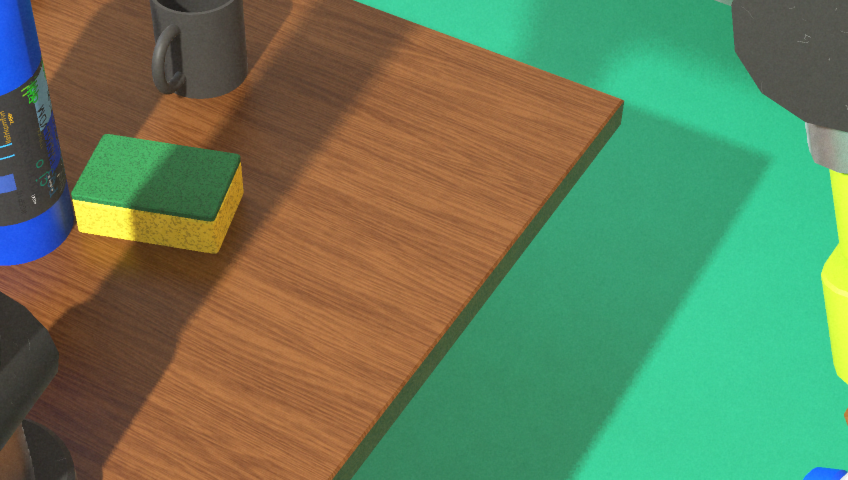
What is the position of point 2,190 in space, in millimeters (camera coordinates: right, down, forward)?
(-295, -35, 1040)

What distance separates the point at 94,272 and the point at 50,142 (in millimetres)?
102

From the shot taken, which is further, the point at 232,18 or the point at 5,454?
the point at 232,18

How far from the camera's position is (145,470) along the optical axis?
964mm

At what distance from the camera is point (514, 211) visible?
1143mm

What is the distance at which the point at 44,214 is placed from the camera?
3.529ft

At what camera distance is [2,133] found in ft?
3.305

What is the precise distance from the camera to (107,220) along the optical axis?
3.606 feet

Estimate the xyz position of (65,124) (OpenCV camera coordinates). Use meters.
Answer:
(-0.291, -0.094, 1.204)

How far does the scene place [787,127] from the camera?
2.161 m

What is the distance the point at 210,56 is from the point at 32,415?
13.75 inches

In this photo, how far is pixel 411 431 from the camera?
175.5cm

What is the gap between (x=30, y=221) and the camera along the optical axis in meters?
1.070

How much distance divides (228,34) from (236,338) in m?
0.282

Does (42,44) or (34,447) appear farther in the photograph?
(42,44)

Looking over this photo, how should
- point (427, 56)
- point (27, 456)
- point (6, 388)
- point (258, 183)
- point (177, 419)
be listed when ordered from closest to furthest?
point (6, 388) → point (27, 456) → point (177, 419) → point (258, 183) → point (427, 56)

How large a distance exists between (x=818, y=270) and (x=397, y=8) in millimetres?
795
